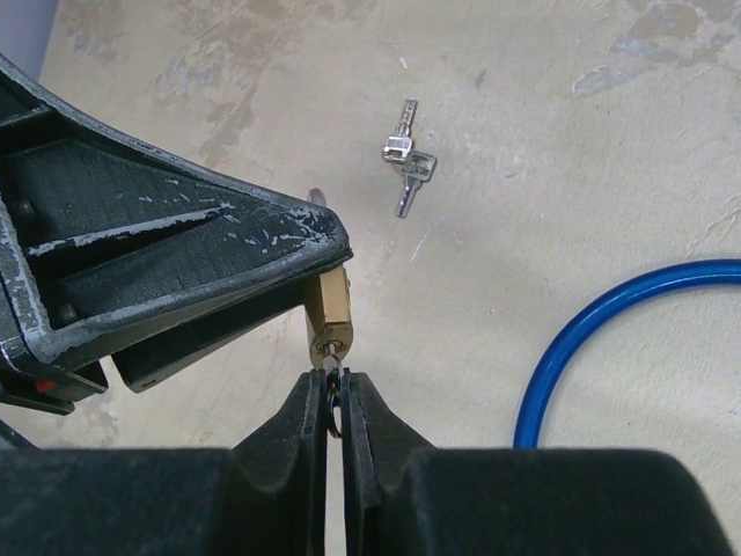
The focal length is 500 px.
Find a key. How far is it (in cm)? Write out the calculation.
Location: (396, 150)
Edges: (390, 161), (415, 110)
Size in pixels = √((415 − 390)² + (161 − 110)²) = 57 px
True size ≈ 3.5 cm
Distance from the camera = focal length × true size / size in pixels = 500 × 3.5 / 57 = 30.7 cm
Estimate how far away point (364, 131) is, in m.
0.330
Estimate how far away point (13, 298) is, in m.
0.106
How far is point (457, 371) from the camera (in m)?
0.285
